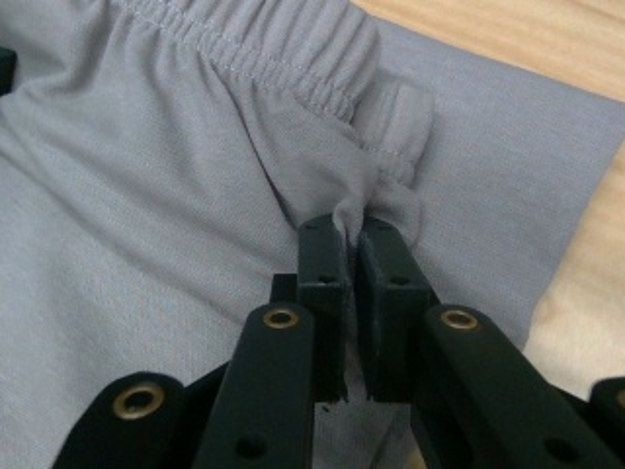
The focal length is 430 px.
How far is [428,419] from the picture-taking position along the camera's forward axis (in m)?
0.073

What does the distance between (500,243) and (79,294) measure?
0.102 meters

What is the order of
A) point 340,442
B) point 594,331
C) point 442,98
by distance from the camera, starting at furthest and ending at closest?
point 442,98 > point 594,331 > point 340,442

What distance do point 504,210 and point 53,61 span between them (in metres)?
0.147

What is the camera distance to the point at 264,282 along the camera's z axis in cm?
9.9

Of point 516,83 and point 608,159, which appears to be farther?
point 516,83

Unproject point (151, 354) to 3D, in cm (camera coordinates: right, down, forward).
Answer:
(-3.6, 2.7, 9.5)

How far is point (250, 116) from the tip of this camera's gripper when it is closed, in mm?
49

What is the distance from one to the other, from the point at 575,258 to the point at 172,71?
0.133 meters

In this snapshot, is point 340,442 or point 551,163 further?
point 551,163

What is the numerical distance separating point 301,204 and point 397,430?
0.056 meters

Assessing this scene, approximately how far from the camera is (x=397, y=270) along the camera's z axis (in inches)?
3.18

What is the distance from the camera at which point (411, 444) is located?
0.085 metres

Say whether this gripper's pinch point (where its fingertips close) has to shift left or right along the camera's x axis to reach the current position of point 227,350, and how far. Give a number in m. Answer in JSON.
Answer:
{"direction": "left", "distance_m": 0.025}

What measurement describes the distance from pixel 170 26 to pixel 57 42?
0.037 meters

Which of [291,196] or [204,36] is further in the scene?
[204,36]

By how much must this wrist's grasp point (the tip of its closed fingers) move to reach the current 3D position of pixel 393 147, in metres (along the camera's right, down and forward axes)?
(0.016, -0.030, 0.003)

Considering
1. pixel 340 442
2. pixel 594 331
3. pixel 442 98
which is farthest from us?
pixel 442 98

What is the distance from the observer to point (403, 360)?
0.259 ft

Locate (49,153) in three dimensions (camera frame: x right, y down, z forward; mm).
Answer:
(-79, -24, 125)

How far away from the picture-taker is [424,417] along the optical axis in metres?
0.074

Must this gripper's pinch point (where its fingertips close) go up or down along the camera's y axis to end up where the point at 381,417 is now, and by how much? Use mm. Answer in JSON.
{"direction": "down", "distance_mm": 31}

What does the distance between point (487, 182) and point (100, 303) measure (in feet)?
0.331

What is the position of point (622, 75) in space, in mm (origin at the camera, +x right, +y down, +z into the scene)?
(101, -52, 140)

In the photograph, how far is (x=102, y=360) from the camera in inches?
3.73

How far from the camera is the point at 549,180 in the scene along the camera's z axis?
109 millimetres

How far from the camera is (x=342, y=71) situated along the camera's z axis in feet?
0.425
